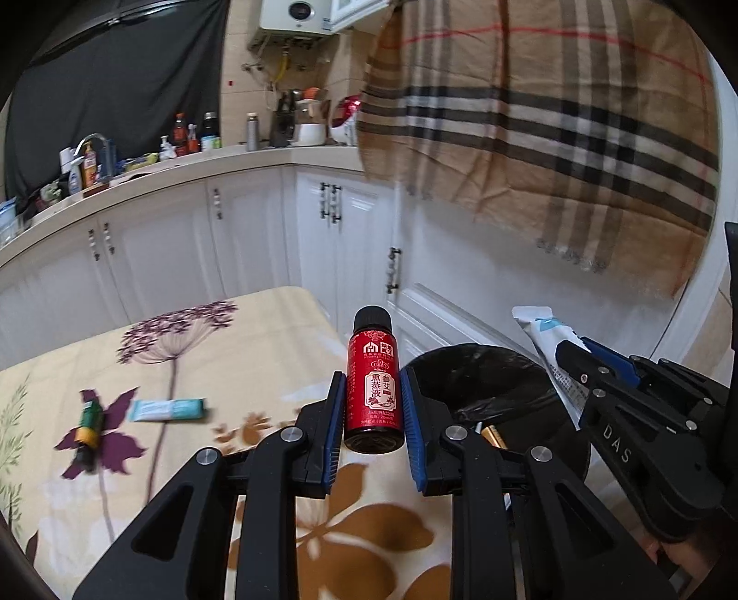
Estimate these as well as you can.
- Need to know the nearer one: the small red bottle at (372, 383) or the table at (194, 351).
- Closer: the small red bottle
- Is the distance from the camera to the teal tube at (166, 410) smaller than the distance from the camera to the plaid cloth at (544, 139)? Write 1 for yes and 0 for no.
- 1
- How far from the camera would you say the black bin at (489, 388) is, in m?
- Depth: 0.398 metres.
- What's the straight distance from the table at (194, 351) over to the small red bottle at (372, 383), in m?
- Roughly 0.237 metres in a straight line.
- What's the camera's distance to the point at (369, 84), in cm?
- Roughly 40.4 centimetres from the viewpoint.
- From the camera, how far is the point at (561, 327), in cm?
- About 16.0 centimetres from the camera.
